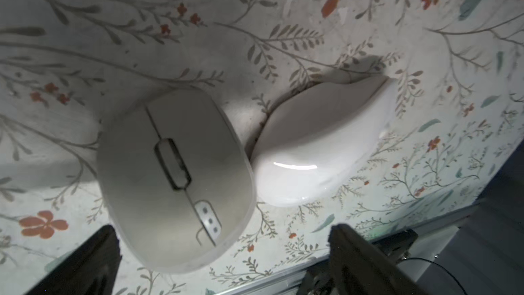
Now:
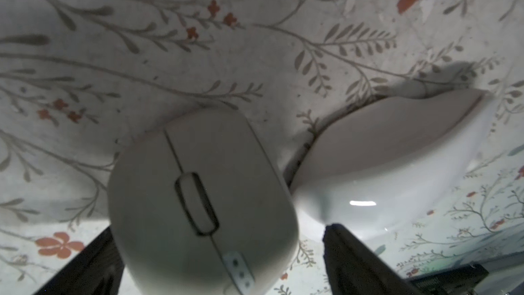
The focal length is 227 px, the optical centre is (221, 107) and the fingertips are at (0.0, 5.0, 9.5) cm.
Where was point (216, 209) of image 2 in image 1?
[188, 168]
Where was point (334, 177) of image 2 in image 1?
[282, 145]
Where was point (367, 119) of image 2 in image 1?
[306, 100]
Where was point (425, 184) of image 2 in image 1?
[349, 148]
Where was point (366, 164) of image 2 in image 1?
[305, 133]
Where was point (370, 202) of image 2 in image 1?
[312, 165]
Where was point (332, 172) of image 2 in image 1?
[281, 142]
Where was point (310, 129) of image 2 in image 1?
[264, 110]
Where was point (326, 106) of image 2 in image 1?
[275, 91]
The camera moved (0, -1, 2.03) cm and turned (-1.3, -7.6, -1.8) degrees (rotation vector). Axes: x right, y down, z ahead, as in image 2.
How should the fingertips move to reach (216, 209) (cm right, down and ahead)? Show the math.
Match in image 1: (188, 168)
Lens distortion: small
Without the rotation = (188, 168) rotated by (1.3, 7.6, 1.8) degrees = (217, 161)
Disparity in y = 161 - 209 = -48 px
Pixels from centre = 161 - 107 = 54 px
Depth = (focal length * move down - pixels from centre * move ahead) / disparity = (227 * (-1) - 54 * 2.03) / (-48) = (-227 - 109.62) / (-48) = -336.62 / (-48) = 7.0 cm
Right of the camera: about -0.2 cm
Down from the camera: about 3.0 cm
From the fingertips = (right, down, depth) - fingertips = (-0.2, 3.0, 7.0) - (0.0, 5.0, 9.5) = (-0.2, -2.0, -2.5) cm
Between the fingers? no
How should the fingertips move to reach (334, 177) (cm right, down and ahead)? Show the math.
Match in image 1: (282, 145)
Lens distortion: small
Without the rotation = (282, 145) rotated by (1.3, 7.6, 1.8) degrees = (314, 144)
Disparity in y = 144 - 177 = -33 px
Pixels from centre = 144 - 107 = 37 px
Depth = (focal length * move down - pixels from centre * move ahead) / disparity = (227 * (-1) - 37 * 2.03) / (-33) = (-227 - 75.11) / (-33) = -302.11 / (-33) = 9.2 cm
Right of the camera: about 4.5 cm
Down from the camera: about 2.6 cm
From the fingertips = (right, down, depth) - fingertips = (4.5, 2.6, 9.2) - (0.0, 5.0, 9.5) = (4.5, -2.4, -0.3) cm
Between the fingers? no
